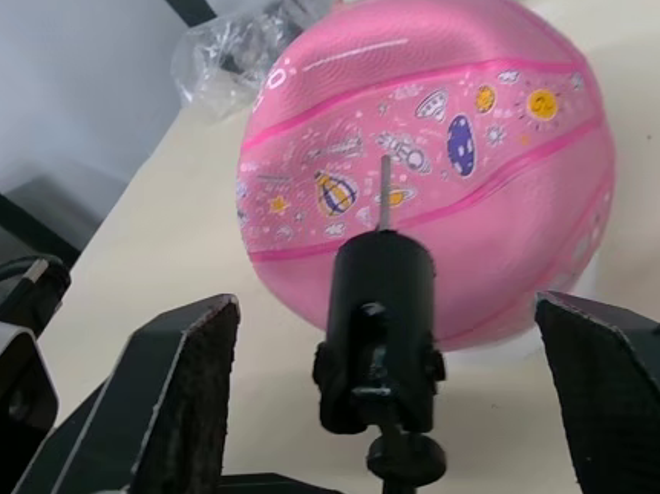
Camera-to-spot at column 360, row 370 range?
Close to 94 millimeters.
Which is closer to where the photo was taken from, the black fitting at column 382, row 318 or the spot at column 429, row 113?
Should be the black fitting at column 382, row 318.
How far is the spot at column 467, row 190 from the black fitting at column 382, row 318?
Around 152 millimeters.
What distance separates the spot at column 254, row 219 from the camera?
About 281 millimeters from the camera.
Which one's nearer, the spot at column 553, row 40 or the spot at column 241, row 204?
It's the spot at column 553, row 40.
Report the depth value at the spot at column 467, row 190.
The spot at column 467, row 190 sits about 239 millimeters away.
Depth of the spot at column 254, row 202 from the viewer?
Somewhere near 279 millimeters.
